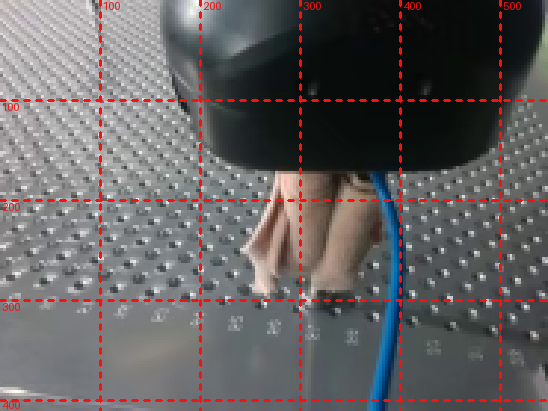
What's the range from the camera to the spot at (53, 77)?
It's 519 mm away.
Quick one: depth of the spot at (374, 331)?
Around 261 mm.
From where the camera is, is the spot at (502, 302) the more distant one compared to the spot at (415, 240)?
no
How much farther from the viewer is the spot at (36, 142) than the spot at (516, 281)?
By about 123 mm.
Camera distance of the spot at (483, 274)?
About 294 mm.
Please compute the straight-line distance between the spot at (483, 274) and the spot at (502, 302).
About 22 mm apart.
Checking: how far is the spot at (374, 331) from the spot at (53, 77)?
About 414 mm, straight-line.
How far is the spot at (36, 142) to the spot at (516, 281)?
That's roughly 358 mm.
